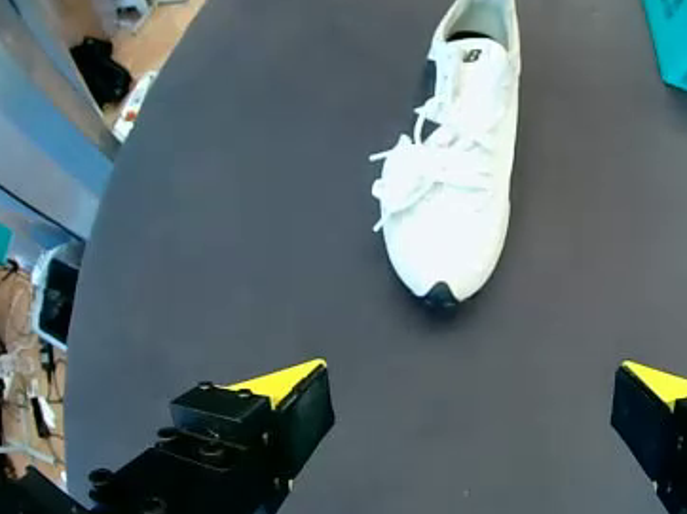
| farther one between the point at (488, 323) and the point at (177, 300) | The point at (177, 300) |
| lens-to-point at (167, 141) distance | 16.3 inches |
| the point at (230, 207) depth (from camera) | 14.9 inches |
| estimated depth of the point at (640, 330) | 11.2 inches |
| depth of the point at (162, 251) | 14.9 inches |
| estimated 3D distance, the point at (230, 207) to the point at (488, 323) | 10.2 inches |
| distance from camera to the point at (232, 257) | 14.4 inches |
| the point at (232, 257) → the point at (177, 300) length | 2.8 inches |
